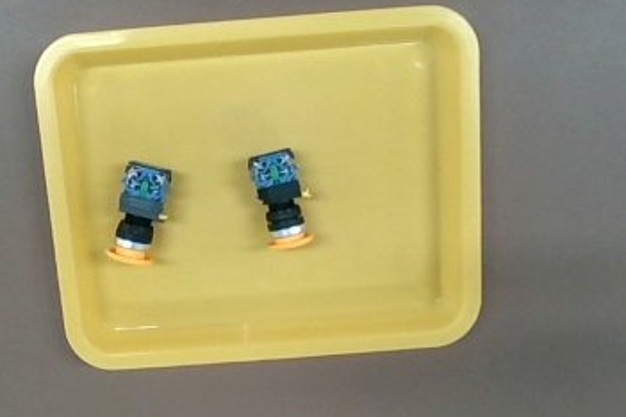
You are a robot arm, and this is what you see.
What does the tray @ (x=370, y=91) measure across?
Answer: 33.0 centimeters
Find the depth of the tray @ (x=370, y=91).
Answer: 54.4 centimeters
